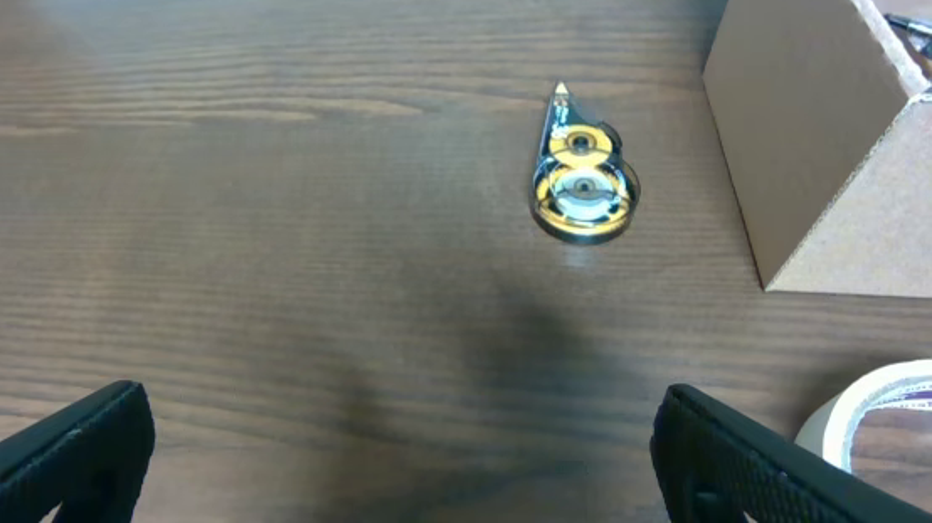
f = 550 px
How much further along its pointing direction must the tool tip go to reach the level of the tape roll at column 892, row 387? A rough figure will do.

0.06 metres more.

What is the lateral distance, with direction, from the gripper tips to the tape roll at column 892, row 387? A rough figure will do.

About 0.15 metres right, I think.

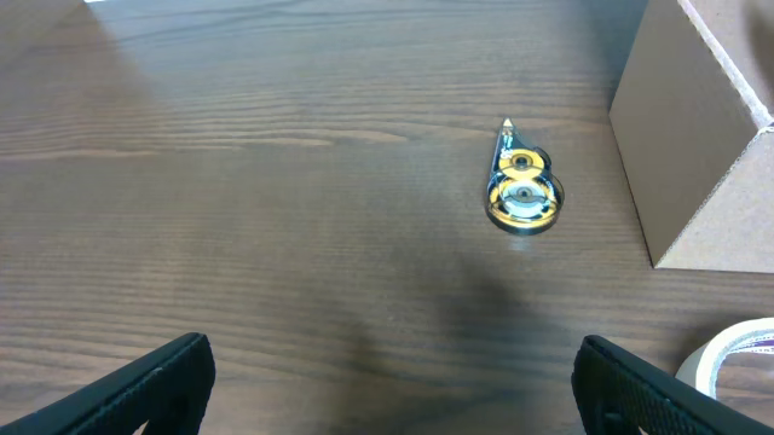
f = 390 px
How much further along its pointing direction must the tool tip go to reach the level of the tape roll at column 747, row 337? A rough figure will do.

0.06 metres more.

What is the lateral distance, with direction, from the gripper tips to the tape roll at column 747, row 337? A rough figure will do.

About 0.16 metres right, I think.

